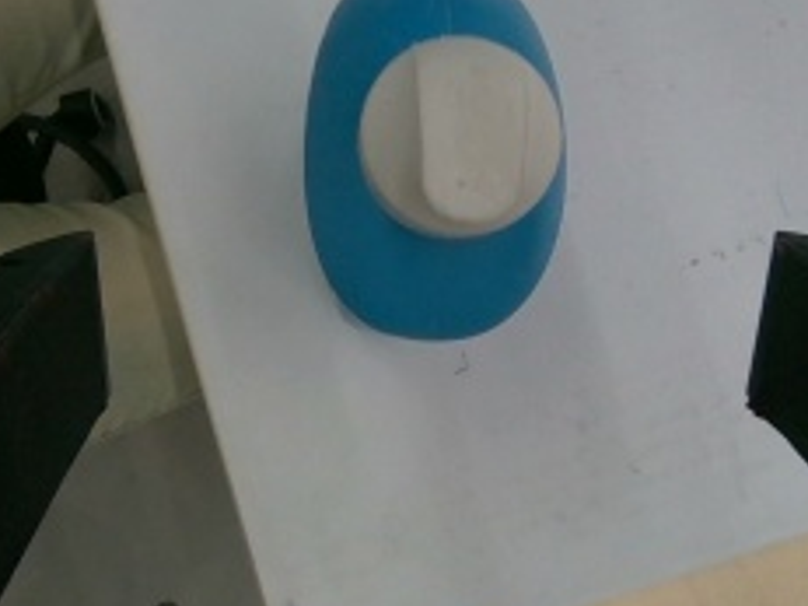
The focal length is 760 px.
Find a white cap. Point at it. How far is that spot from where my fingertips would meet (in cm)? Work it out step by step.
Where the fingertips would meet: pixel (415, 267), depth ≈ 11.2 cm
White cap: pixel (463, 124), depth ≈ 11.4 cm
Ahead = object depth − fingertip depth = 11.4 − 11.2 = 0.2 cm
Right of the fingertips ≈ 0.7 cm
Down from the fingertips ≈ -2.1 cm
Total distance = √(ahead² + right² + down²) = √(0.2² + 0.7² + (-2.1)²) = 2.2 cm
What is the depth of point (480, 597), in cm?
29.9
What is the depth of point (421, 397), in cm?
30.7
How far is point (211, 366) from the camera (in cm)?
30.7
